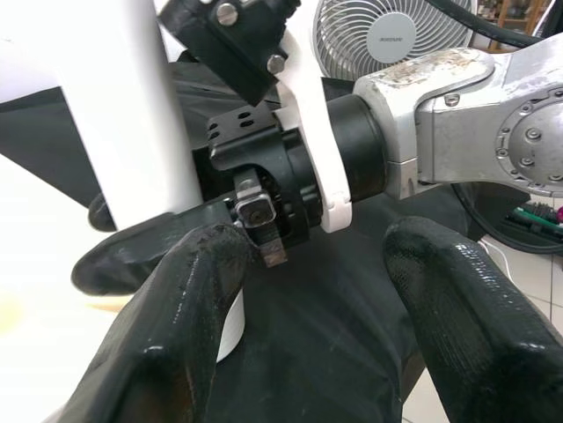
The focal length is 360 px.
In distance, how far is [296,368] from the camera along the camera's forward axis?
0.712ft

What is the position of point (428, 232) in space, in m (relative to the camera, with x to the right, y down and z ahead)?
(0.032, 0.005, 0.082)

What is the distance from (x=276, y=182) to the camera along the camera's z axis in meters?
0.135

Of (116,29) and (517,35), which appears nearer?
(116,29)

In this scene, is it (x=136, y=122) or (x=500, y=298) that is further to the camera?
(x=136, y=122)

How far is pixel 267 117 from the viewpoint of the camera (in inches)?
5.35

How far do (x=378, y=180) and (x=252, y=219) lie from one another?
5.9cm

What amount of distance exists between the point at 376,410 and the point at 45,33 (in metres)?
0.224

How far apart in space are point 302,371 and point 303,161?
139 mm

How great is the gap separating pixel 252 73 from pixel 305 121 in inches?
1.03

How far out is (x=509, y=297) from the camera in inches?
2.49

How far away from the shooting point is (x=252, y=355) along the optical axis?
222mm

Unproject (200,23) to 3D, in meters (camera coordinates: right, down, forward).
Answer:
(-0.024, -0.053, 0.103)

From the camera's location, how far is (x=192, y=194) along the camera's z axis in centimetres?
14.5

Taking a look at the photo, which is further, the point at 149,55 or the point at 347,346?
the point at 347,346

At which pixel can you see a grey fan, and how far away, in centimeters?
[387, 39], 56.5 centimeters

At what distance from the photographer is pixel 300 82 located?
0.399ft

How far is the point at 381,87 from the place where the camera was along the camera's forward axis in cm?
14.2
